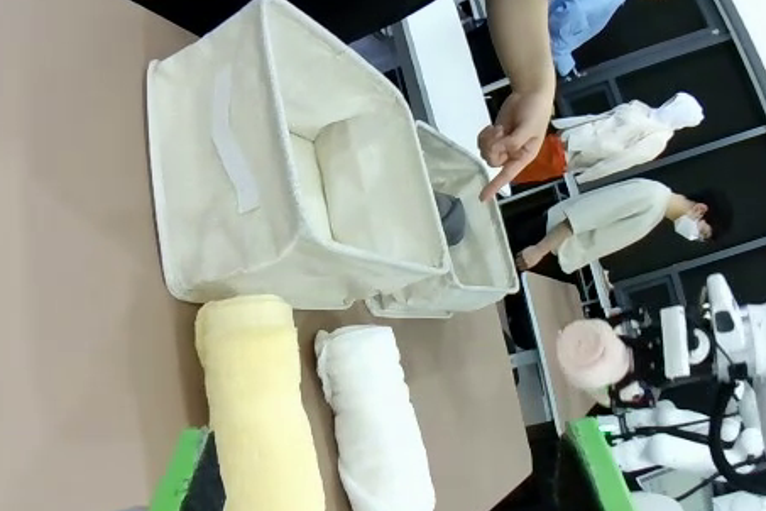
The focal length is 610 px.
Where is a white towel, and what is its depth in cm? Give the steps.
Location: (384, 469)
Endpoints: (337, 439), (417, 422)
Size in the image = sqrt((417 - 337)^2 + (439 - 422)^2) = 82 px
Real size: about 7.9 cm
Depth = focal length * real size / size in the image = 610 * 7.9 / 82 = 58.8 cm
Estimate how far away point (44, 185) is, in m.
0.373
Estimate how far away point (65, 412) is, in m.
0.342
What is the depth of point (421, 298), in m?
0.731
